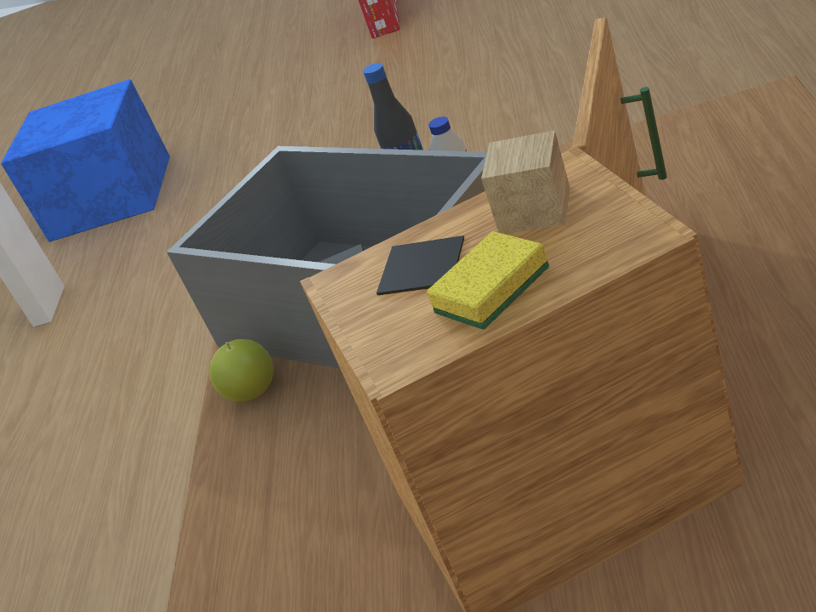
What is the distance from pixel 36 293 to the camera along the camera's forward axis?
3.034 m

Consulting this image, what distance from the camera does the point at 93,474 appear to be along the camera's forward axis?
245.9 centimetres

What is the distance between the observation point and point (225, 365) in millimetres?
1383

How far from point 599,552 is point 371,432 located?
0.829 feet

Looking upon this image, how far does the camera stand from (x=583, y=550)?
1030 millimetres

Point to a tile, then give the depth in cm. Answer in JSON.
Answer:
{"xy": [419, 264], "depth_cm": 98.8}

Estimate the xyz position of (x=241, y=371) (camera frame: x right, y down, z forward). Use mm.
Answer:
(-211, 84, 1379)

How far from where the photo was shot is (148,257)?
3.201m

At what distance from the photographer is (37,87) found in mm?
4774

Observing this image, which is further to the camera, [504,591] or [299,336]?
[299,336]

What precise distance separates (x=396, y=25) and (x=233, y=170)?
92.1cm

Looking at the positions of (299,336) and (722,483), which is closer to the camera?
(722,483)

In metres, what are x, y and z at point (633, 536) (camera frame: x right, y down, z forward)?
(0.217, 0.222, 1.046)

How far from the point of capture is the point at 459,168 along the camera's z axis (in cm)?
142.5

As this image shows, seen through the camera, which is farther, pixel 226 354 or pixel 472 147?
pixel 472 147

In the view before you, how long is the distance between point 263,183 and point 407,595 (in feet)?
2.313

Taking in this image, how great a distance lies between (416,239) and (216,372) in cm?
46.5

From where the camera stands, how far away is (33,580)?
7.356 feet
